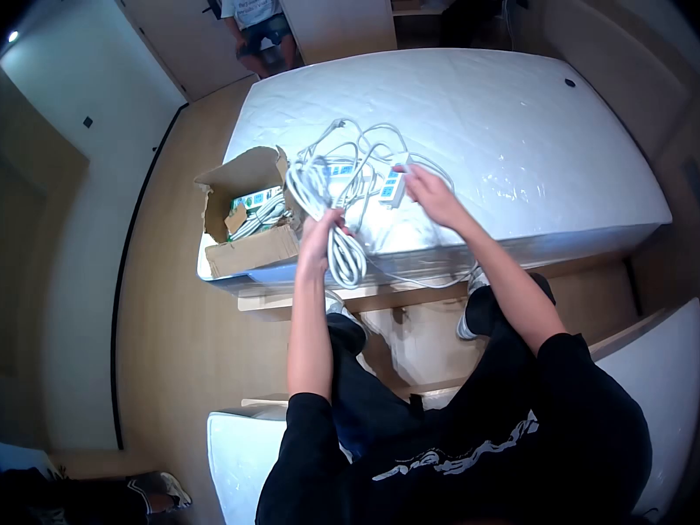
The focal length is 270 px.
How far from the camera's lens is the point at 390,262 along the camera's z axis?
73.2cm

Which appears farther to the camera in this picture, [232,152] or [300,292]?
[232,152]

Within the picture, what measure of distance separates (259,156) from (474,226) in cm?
71.4

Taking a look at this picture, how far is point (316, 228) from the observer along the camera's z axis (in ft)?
1.38

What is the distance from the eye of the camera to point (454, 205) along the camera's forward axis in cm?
36.9

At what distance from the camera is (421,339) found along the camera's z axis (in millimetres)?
1019

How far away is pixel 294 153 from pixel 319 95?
1.082 feet

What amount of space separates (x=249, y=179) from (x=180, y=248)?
0.94 meters

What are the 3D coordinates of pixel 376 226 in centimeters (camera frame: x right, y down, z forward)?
(7.1, -9.7, 71.8)

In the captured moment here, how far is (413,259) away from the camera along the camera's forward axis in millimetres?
722

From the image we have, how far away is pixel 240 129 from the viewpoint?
1.00m

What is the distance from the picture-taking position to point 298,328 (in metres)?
0.40

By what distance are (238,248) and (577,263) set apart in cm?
97.7

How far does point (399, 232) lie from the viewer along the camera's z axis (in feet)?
2.31

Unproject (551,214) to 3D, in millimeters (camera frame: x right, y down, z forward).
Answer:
(601, -144, 627)

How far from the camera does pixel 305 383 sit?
374 millimetres

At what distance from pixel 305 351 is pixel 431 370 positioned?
28.78 inches

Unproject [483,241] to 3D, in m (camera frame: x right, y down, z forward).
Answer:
(0.195, -0.030, 0.358)

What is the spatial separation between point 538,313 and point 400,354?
29.72 inches
